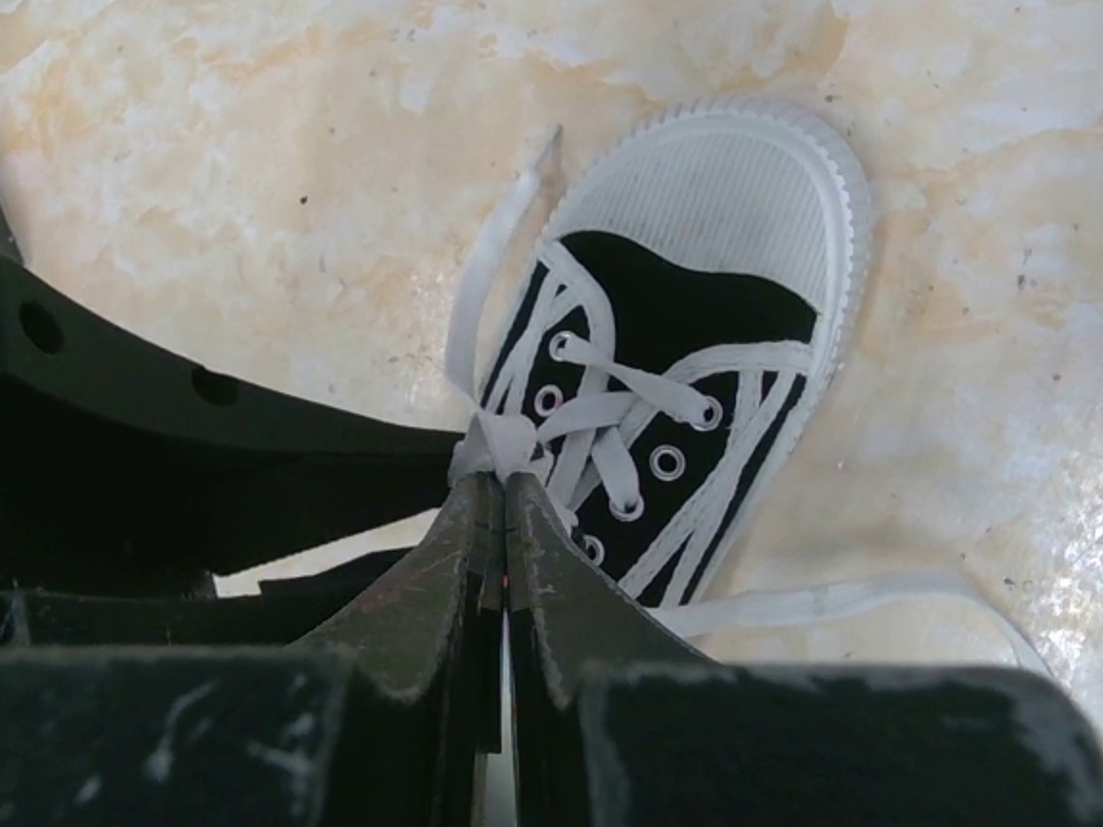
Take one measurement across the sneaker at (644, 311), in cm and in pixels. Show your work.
Physical size ≈ 8.6 cm
Endpoints: (536, 250), (813, 408)
Size in pixels = √((813 - 536)² + (408 - 250)²) = 319 px
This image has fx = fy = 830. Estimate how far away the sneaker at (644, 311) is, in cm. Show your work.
Distance = focal length · physical size / size in pixels = 830 · 8.6 / 319 = 22.4 cm
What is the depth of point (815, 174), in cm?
20.5
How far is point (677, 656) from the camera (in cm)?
7.3
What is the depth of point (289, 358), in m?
0.318
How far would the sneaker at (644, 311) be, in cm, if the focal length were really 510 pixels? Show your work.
Distance = focal length · physical size / size in pixels = 510 · 8.6 / 319 = 13.7 cm
